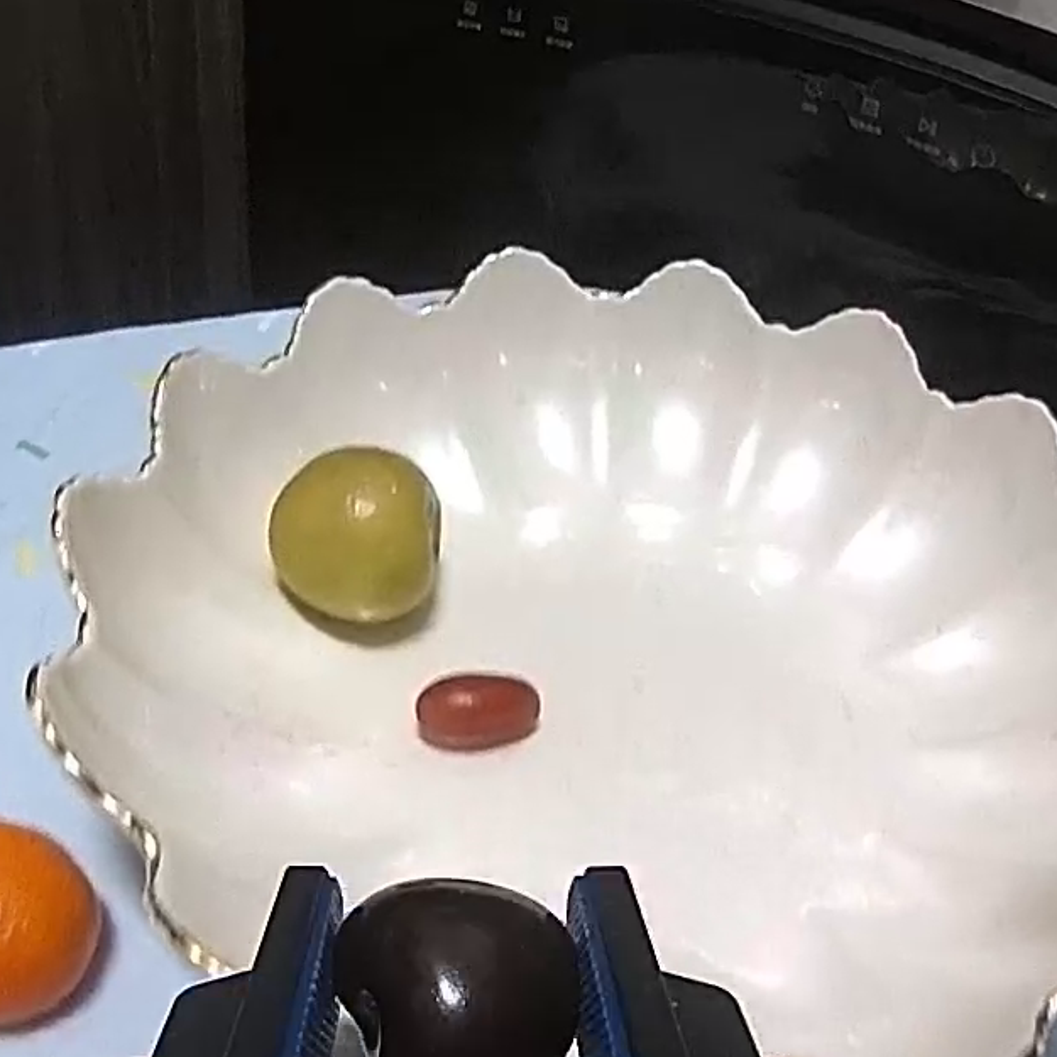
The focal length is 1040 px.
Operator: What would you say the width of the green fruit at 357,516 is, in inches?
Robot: Around 2 in
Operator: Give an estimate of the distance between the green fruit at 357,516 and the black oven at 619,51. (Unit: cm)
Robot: Around 33 cm
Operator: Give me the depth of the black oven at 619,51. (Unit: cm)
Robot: Around 45 cm
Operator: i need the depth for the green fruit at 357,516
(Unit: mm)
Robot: Around 264 mm
